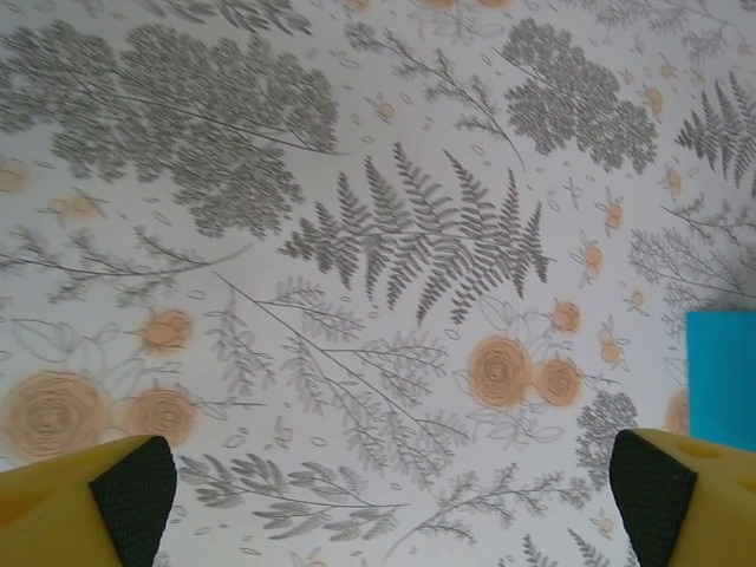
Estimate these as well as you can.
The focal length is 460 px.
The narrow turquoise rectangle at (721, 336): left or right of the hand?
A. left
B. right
B. right
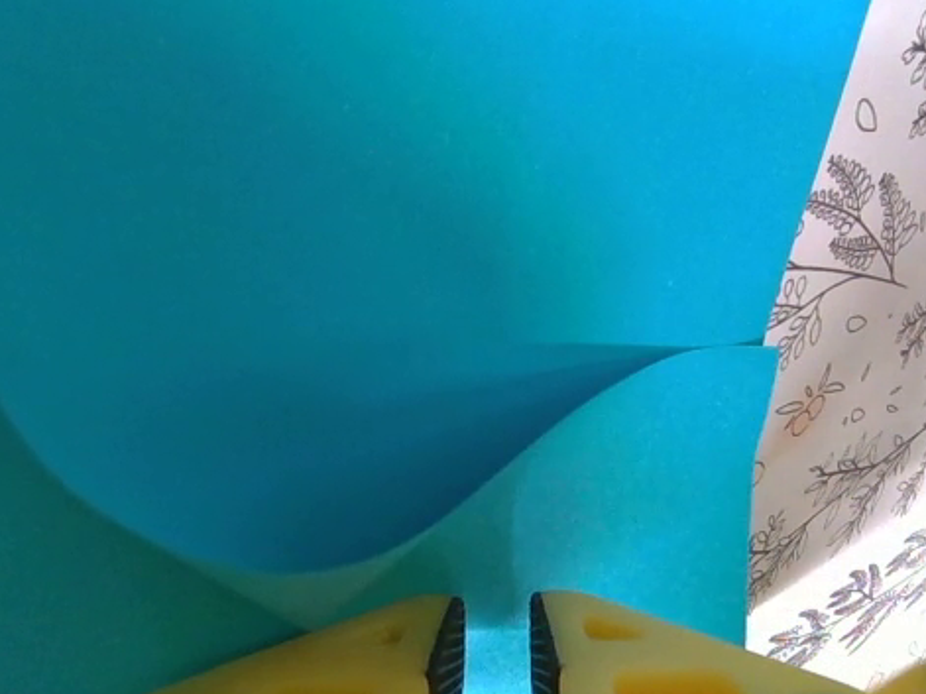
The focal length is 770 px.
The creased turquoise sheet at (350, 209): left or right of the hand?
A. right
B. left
B. left
